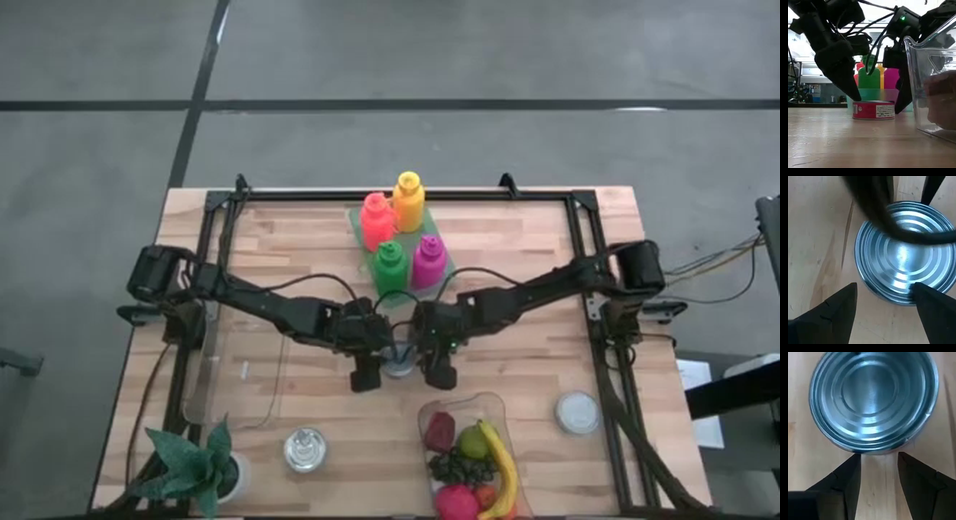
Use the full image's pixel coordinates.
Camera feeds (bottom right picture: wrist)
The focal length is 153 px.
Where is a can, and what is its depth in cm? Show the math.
Location: (874, 401)
Endpoints: (809, 403), (935, 403)
Apparent size = 935 − 809 = 126 px
True size ≈ 7.9 cm
Depth = focal length × true size ÷ apparent size = 153 × 7.9 ÷ 126 = 9.6 cm
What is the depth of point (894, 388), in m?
0.096
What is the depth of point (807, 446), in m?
0.133
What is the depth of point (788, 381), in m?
0.146
